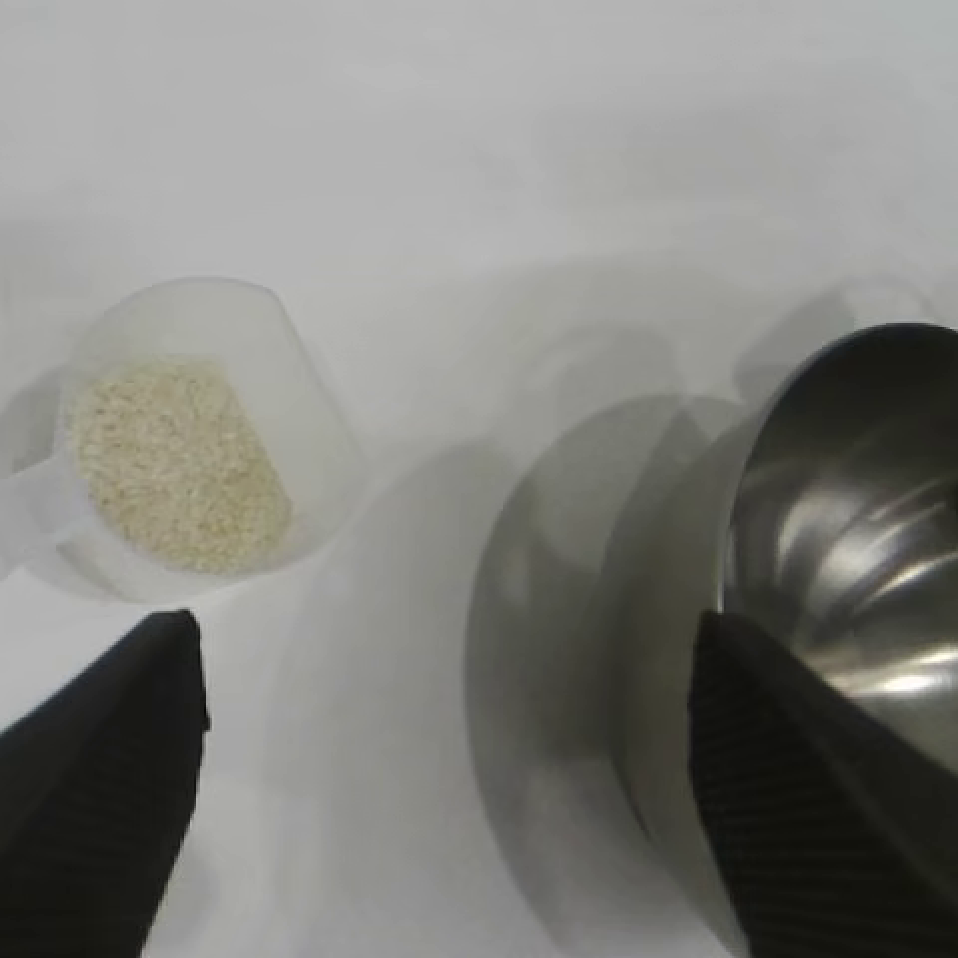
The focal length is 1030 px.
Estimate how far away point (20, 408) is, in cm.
28.6
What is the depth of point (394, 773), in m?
0.31
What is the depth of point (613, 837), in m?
0.34
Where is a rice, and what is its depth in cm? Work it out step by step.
Pixel: (180, 474)
Edge pixels: (124, 366), (227, 571)
Size in the image = √((227 − 124)² + (571 − 366)²) = 229 px
Actual size ≈ 5.8 cm
Depth = focal length × actual size / size in the image = 1030 × 5.8 / 229 = 26.1 cm
